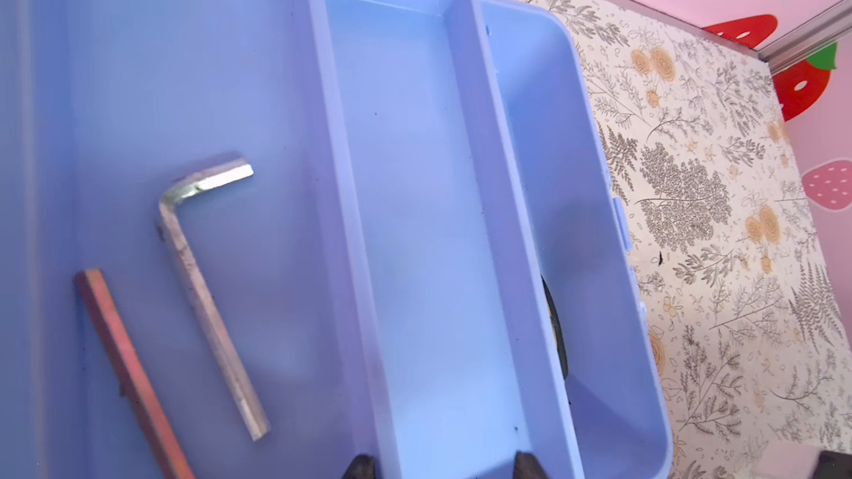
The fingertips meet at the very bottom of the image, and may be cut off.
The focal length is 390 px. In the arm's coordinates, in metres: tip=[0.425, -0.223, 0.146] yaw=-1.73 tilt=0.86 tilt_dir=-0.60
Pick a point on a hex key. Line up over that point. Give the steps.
Hex key: at (92, 287)
Spot straight below the gripper: (402, 456)
Offset right in the picture: about -0.081 m
Offset up in the picture: about 0.042 m
Picture right, in the arm's axes = (cos(yaw), sin(yaw)) = (cos(-1.73), sin(-1.73)) = (-0.159, -0.987)
Picture up, in the arm's axes = (-sin(yaw), cos(yaw)) = (0.987, -0.159)
Move = offset right * picture right + offset up * picture up = -0.081 * (-0.159, -0.987) + 0.042 * (0.987, -0.159) = (0.054, 0.073) m
New position = tip + move = (0.425, -0.223) + (0.054, 0.073) = (0.479, -0.150) m
Length of the move = sqrt(0.054^2 + 0.073^2) = 0.091 m
Lined up before the move (within 0.02 m)? 0.091 >= 0.02, so no
